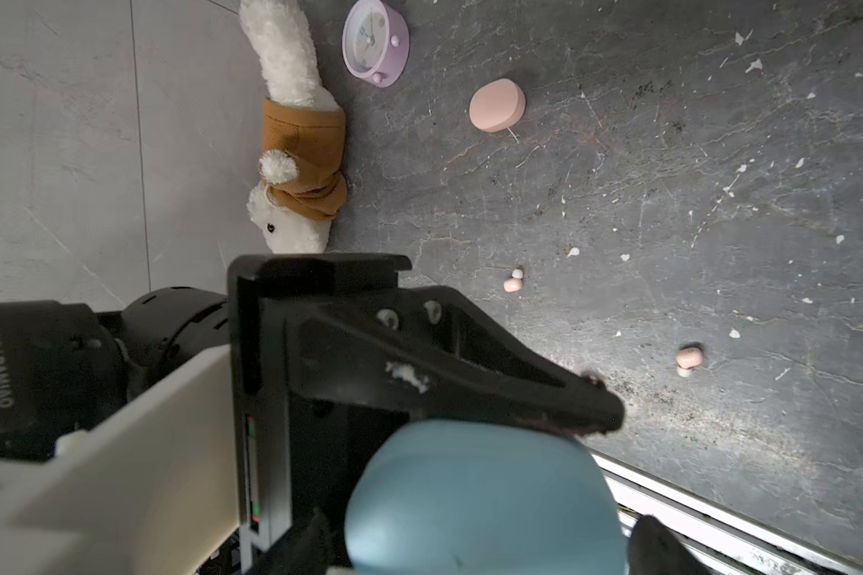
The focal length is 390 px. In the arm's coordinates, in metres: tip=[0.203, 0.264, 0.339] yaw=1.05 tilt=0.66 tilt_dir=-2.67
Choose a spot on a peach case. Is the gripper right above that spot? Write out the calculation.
Peach case: at (496, 106)
Where the gripper would land: (476, 533)
Error right in the picture ≈ -0.166 m, ignoring height (the point only appears right of the landing spot because of the viewpoint)
Error up in the picture ≈ 0.210 m
Picture right, in the arm's axes = (cos(yaw), sin(yaw)) = (cos(1.05), sin(1.05)) = (0.498, 0.867)
Picture up, in the arm's axes = (-sin(yaw), cos(yaw)) = (-0.867, 0.498)
Move = error right × picture right + error up × picture up = -0.166 × (0.498, 0.867) + 0.210 × (-0.867, 0.498) = (-0.265, -0.039) m
Goal = tip + move = (0.203, 0.264) + (-0.265, -0.039) = (-0.062, 0.225) m
Length of the move = √((-0.265)² + (-0.039)²) = 0.268 m
Lined up (within 0.02 m)? 0.268 ≥ 0.02, so no
